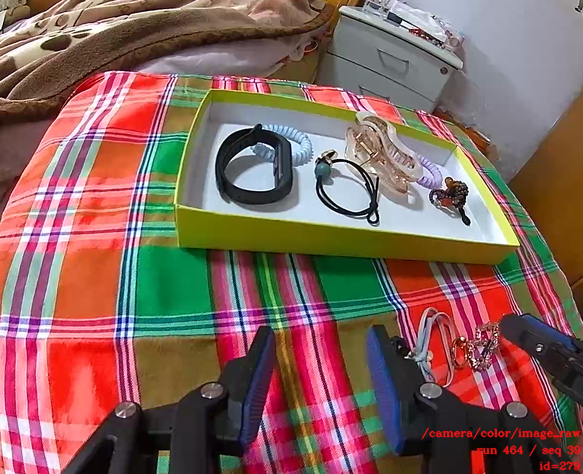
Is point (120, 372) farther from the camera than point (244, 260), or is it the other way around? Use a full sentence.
Looking at point (120, 372) and point (244, 260), the one further back is point (244, 260).
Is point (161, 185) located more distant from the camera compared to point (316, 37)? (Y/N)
N
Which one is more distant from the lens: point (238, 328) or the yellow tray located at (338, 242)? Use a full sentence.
Of point (238, 328) and the yellow tray located at (338, 242), the camera is farther from the yellow tray located at (338, 242).
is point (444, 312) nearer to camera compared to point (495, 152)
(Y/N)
Y
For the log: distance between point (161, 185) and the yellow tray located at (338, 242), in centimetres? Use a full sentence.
The straight-line distance between point (161, 185) and the yellow tray located at (338, 242) is 12.8 cm.
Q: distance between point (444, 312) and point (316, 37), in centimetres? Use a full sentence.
The vector from point (444, 312) to point (316, 37) has a length of 91.1 cm.
